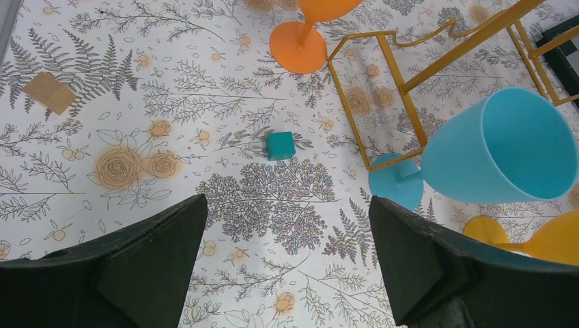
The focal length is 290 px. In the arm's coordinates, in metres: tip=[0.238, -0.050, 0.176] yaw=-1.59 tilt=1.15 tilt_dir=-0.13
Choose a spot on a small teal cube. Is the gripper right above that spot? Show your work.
Small teal cube: at (280, 147)
Where the gripper would land: (250, 225)
Offset right in the image ≈ 0.025 m
Offset up in the image ≈ 0.080 m
Image right, in the arm's axes = (cos(yaw), sin(yaw)) = (cos(-1.59), sin(-1.59)) = (-0.019, -1.000)
Image up, in the arm's axes = (-sin(yaw), cos(yaw)) = (1.000, -0.019)
Move = offset right · image right + offset up · image up = 0.025 · (-0.019, -1.000) + 0.080 · (1.000, -0.019) = (0.080, -0.027) m
Goal = tip + move = (0.238, -0.050) + (0.080, -0.027) = (0.318, -0.077) m
Distance to move = √(0.080² + (-0.027)²) = 0.084 m
Lined up (within 0.02 m)? 0.084 ≥ 0.02, so no
